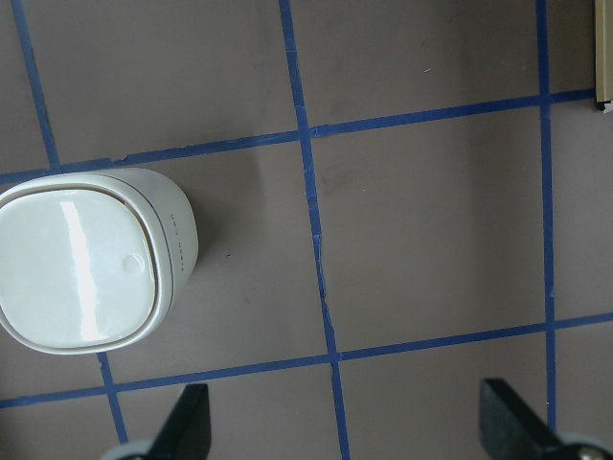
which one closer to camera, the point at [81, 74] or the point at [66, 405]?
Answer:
The point at [81, 74]
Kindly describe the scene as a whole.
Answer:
A grey surface is divided into large rectangles by blue lines, and a glossy white object with rounded corners rests on its left side. Part of a beige object is visible at the upper right corner. Two dark, blurred gripper fingers extend into view from the bottom edge.
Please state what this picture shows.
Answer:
The picture shows a white object with rounded corners resting on a grey surface divided by blue lines, with dark gripper fingers visible at the bottom edge.
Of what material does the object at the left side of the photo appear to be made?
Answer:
It appears to be made of smooth, glossy plastic.
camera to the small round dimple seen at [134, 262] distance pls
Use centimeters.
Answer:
31.1 centimeters
